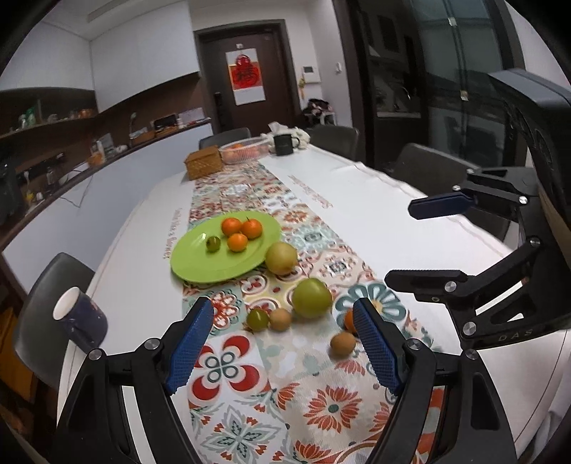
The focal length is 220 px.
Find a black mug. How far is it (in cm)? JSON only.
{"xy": [284, 145], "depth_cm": 91.9}
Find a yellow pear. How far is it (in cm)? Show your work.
Position in the image: (281, 258)
Edge pixels: (275, 275), (287, 243)
Apparent size = √((287 − 275)² + (275 − 243)²) = 34 px
Real size ≈ 4.9 cm
Depth = focal length × real size ÷ apparent size = 220 × 4.9 ÷ 34 = 31.7 cm
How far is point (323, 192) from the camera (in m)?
0.56
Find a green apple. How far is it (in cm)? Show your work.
Position in the image: (311, 298)
Edge pixels: (306, 278), (316, 318)
Apparent size = √((316 − 306)² + (318 − 278)²) = 41 px
Real size ≈ 4.9 cm
Depth = focal length × real size ÷ apparent size = 220 × 4.9 ÷ 41 = 26.3 cm
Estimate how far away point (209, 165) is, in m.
0.89
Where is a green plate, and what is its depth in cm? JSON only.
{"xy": [200, 264], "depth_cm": 38.1}
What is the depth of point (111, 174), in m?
1.28
